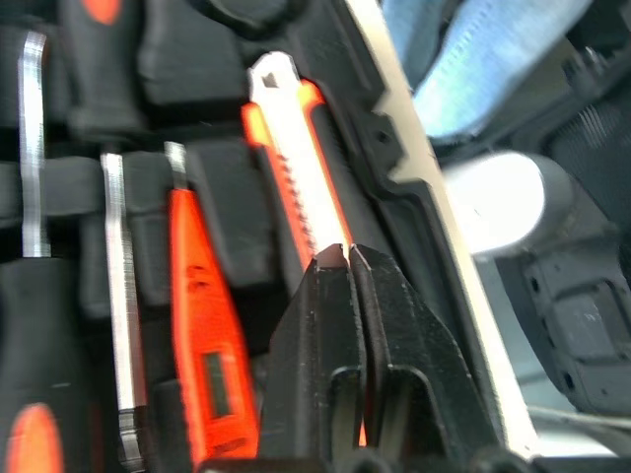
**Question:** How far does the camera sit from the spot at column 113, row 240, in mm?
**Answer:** Its depth is about 114 mm.

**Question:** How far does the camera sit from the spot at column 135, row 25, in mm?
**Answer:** Its depth is about 143 mm.

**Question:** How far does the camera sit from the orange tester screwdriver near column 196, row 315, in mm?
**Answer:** Its depth is about 108 mm.

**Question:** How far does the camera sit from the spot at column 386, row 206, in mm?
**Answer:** Its depth is about 133 mm.

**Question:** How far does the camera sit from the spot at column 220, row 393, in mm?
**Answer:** Its depth is about 102 mm.

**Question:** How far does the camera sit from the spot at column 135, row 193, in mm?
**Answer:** Its depth is about 119 mm.

